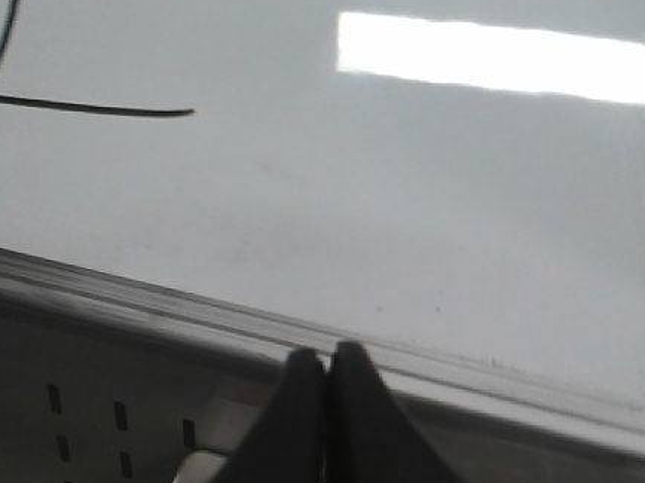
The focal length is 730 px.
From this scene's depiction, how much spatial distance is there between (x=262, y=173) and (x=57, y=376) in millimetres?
185

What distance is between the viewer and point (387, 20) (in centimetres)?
30.7

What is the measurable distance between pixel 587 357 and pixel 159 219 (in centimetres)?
17.5

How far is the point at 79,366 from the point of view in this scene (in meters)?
0.39

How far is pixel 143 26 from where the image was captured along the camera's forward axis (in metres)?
0.32

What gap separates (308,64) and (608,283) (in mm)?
149

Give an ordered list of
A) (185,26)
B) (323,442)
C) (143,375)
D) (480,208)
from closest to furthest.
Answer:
(323,442) → (480,208) → (185,26) → (143,375)

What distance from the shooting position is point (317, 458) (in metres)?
0.08

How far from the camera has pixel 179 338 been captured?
0.943ft

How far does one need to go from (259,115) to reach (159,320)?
0.09 meters

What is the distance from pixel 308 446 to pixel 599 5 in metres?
0.27

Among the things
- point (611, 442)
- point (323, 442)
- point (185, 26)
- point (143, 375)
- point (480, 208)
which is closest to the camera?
point (323, 442)

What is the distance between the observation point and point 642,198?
0.28 metres

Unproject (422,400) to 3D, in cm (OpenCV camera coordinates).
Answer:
(3.7, 5.9, 27.5)

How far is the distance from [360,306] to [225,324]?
5.3cm

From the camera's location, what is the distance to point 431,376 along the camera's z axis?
276mm

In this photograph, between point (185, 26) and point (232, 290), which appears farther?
point (185, 26)

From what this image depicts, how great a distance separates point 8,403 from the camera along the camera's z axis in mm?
424

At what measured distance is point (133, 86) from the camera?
12.33 inches

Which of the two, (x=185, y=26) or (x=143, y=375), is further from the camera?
(x=143, y=375)

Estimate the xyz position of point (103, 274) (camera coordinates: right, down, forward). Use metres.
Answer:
(-0.089, 0.013, 0.297)

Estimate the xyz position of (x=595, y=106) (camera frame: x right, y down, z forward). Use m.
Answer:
(0.110, -0.054, 0.290)

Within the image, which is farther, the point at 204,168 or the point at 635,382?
the point at 204,168
